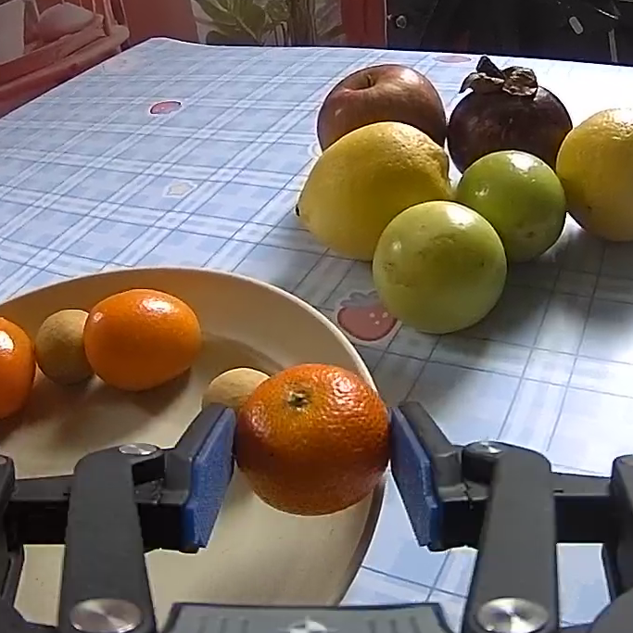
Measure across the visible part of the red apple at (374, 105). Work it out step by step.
Actual span ≈ 5.7 cm
Endpoints: (320, 108), (441, 102)
Span in the image = sqrt((441 - 320)^2 + (108 - 102)^2) = 121 px
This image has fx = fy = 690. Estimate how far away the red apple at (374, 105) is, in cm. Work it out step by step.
Depth = focal length * actual span / span in the image = 690 * 5.7 / 121 = 32.5 cm
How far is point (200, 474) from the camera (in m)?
0.102
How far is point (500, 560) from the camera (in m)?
0.067
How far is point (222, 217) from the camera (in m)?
0.353
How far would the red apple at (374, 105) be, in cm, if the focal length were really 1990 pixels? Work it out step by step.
Depth = focal length * actual span / span in the image = 1990 * 5.7 / 121 = 93.7 cm
